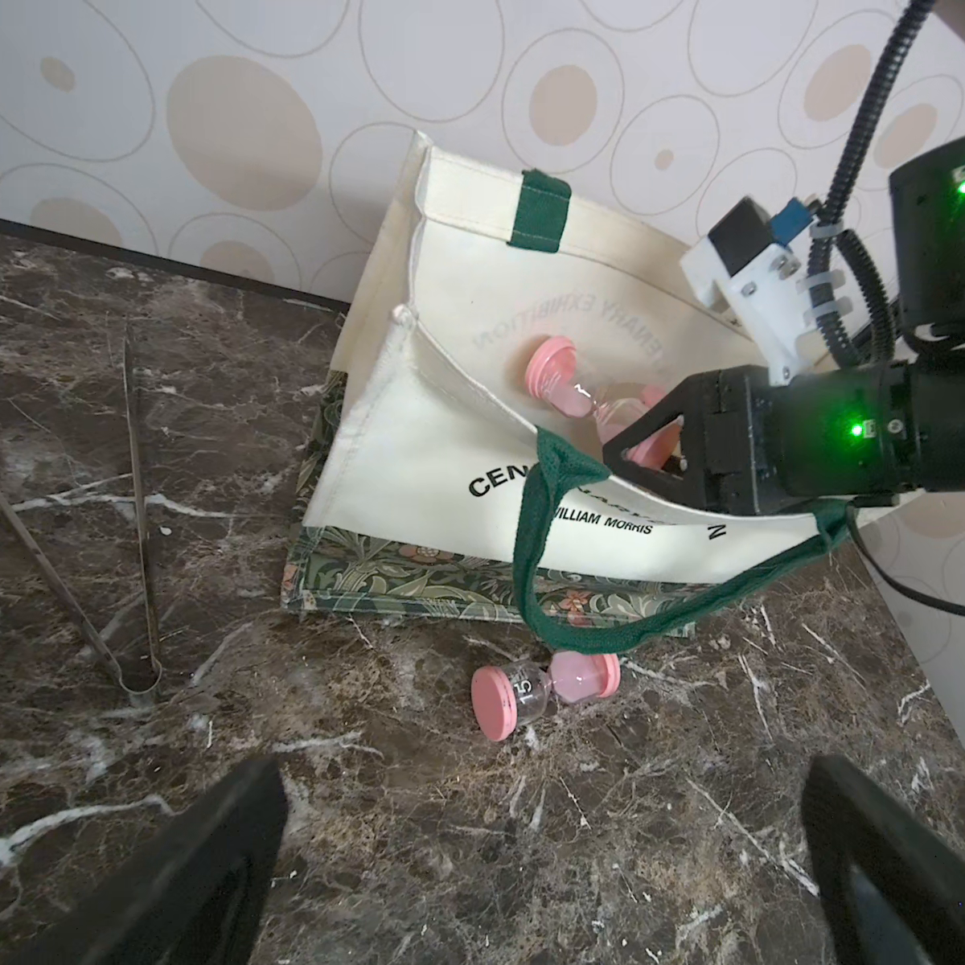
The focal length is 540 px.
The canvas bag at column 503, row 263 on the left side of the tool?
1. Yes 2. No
1
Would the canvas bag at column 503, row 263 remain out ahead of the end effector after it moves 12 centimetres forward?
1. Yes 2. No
1
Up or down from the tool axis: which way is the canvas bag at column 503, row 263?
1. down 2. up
2
